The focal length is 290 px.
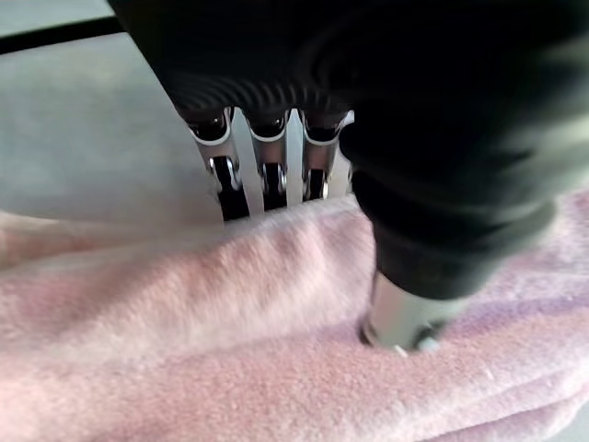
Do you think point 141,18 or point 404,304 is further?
point 404,304

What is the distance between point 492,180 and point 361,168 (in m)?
0.028

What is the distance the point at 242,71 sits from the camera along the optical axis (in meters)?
0.069

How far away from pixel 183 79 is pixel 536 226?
0.309 feet

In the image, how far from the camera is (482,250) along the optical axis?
2.49 inches

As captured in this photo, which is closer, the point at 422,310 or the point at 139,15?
the point at 139,15

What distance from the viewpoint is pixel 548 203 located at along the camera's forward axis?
6.5 centimetres

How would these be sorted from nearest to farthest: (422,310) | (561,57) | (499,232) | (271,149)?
(561,57) → (499,232) → (422,310) → (271,149)

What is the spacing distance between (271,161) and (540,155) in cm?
11.0

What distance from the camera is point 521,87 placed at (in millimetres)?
44

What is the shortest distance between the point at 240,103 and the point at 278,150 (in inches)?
2.22

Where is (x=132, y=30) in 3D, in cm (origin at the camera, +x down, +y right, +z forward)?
(-4.6, -3.8, 6.4)

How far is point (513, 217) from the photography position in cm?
6.2

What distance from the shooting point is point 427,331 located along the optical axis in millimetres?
96

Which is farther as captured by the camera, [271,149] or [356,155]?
[271,149]

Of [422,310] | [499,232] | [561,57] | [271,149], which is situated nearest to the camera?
[561,57]

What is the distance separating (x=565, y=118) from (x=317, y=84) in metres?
0.048

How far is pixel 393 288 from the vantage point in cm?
8.7

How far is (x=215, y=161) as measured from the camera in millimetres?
137

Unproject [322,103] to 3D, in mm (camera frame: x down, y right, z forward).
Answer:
(-36, 6, 77)

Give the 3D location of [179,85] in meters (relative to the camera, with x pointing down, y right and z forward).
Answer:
(-0.043, -0.034, 0.082)

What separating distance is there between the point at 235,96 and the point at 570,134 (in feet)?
0.249

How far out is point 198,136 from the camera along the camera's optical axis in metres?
0.126
